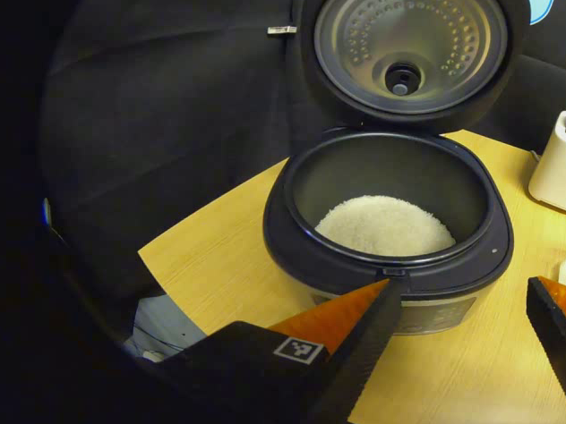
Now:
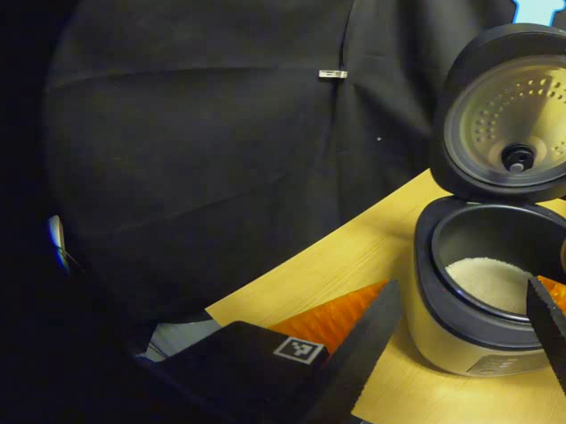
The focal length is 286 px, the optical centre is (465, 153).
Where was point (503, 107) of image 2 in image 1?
[372, 24]
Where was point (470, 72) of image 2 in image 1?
out of view
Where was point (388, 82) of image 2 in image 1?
hidden
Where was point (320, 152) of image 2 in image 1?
[273, 109]
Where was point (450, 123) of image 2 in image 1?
[319, 45]
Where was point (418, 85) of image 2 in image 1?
hidden
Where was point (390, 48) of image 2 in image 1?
hidden
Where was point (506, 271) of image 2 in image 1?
[407, 210]
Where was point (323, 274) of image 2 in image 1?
[239, 212]
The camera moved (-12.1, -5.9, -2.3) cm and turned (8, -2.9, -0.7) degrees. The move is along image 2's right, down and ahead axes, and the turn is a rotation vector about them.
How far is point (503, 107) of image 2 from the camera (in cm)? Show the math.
In image 1: (372, 24)
Lens distortion: too large to triangulate
Depth by eye ≈ 30.5 cm
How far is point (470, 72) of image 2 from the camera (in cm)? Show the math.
In image 1: out of view, so can't triangulate
Depth by eye ≈ 25.4 cm
